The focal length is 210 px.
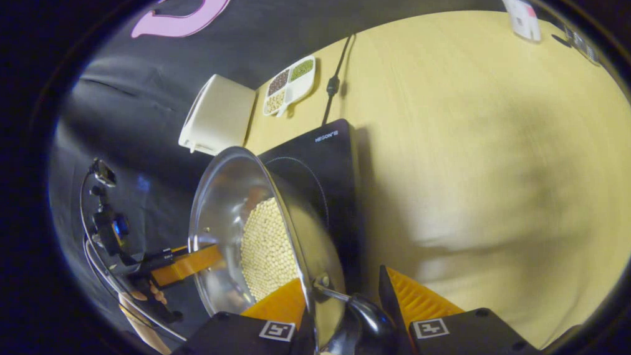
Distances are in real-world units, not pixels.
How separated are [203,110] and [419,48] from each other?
47.6 centimetres

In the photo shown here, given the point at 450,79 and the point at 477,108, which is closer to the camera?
the point at 477,108

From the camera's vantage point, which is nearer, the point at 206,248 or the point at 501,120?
the point at 501,120

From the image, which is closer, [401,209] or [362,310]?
[362,310]

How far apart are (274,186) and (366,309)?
98 millimetres

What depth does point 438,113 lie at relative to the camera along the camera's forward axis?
0.207m

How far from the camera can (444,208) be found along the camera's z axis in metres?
0.183

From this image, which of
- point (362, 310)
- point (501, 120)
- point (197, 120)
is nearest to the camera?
point (362, 310)

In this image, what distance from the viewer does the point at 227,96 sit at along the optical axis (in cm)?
46.0

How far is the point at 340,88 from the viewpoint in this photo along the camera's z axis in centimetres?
32.9

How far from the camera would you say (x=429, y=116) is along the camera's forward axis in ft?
0.703

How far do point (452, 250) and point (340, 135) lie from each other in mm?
202

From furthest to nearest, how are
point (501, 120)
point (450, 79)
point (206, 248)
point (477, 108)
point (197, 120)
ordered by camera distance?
point (197, 120) → point (206, 248) → point (450, 79) → point (477, 108) → point (501, 120)

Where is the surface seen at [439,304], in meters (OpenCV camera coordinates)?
(0.060, 0.075, 0.068)

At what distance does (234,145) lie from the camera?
48.1cm

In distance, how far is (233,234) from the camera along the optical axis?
29.7 centimetres

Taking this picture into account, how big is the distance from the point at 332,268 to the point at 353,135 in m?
0.179

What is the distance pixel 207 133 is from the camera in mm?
422

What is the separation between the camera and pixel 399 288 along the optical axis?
3.71 inches

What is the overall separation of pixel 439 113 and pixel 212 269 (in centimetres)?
43.3

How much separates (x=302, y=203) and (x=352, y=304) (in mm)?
83

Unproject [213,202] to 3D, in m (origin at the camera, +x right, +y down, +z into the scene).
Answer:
(-0.159, 0.041, 0.279)

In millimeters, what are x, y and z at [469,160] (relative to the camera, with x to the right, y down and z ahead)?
(168, -24, 173)
